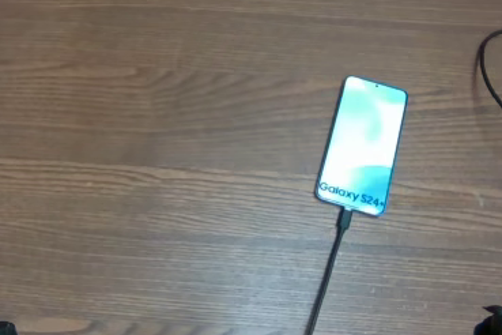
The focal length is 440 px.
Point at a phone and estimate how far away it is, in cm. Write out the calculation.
Location: (353, 184)
Edge pixels: (329, 137), (397, 153)
Span in pixels = sqrt((397 - 329)^2 + (153 - 137)^2) = 70 px
Real span ≈ 7.6 cm
Depth = focal length * real span / span in pixels = 440 * 7.6 / 70 = 47.8 cm
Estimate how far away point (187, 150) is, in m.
0.485
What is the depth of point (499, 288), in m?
0.454
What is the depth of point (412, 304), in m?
0.445
